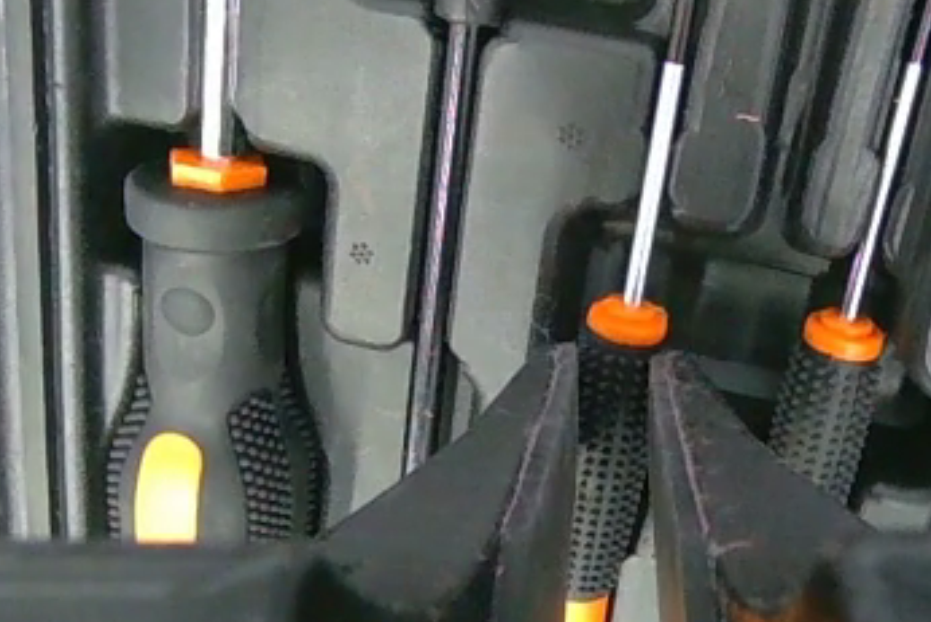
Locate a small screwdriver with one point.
622,389
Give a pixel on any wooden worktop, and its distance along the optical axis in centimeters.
I can't find the wooden worktop in this picture.
